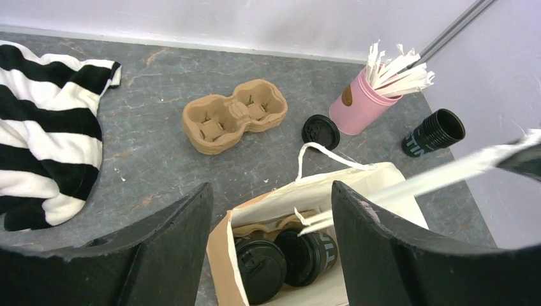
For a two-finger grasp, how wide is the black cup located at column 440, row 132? The span of the black cup located at column 440, row 132 from edge to edge is 0.08 m.
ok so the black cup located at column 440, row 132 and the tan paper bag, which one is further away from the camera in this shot Ranking the black cup located at column 440, row 132 and the tan paper bag by depth, the farther comes out as the black cup.
